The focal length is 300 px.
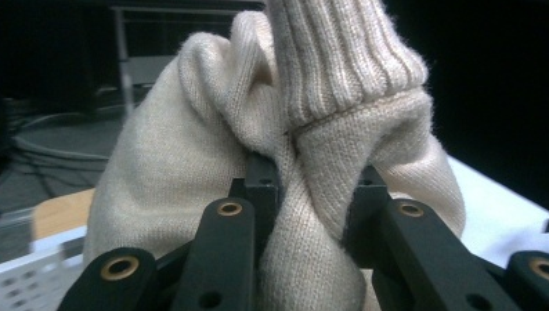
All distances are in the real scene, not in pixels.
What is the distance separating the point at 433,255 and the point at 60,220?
0.476 metres

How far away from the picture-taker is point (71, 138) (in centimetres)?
164.2

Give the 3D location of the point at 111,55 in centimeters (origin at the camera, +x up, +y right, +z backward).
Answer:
(52.9, -86.8, -157.8)

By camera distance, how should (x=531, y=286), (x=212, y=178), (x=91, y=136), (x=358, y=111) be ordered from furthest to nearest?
1. (x=91, y=136)
2. (x=212, y=178)
3. (x=358, y=111)
4. (x=531, y=286)

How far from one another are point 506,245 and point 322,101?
580mm

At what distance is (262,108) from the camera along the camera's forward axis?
94 mm

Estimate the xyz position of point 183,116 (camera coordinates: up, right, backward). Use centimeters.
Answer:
(1.4, -3.3, -10.9)

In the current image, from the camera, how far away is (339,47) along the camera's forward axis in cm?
7.5

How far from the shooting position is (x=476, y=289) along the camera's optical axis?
0.052 m

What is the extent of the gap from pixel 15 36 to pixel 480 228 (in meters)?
1.934

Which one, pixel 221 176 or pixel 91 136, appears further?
pixel 91 136

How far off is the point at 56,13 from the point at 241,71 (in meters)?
1.734

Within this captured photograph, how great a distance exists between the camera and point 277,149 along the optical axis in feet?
0.289

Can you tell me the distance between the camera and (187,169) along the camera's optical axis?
0.099 m

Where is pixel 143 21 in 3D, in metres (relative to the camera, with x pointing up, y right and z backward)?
(0.760, -0.745, -1.681)

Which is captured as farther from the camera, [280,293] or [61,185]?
[61,185]

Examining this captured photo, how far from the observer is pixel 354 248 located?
83mm

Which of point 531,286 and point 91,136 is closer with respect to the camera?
point 531,286

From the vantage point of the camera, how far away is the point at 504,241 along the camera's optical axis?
0.500 metres

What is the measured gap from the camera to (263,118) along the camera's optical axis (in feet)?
0.304

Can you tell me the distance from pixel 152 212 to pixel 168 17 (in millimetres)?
1941

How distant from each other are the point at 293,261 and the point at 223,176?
0.127 feet

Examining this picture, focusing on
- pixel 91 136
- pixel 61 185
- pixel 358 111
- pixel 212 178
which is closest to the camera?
pixel 358 111
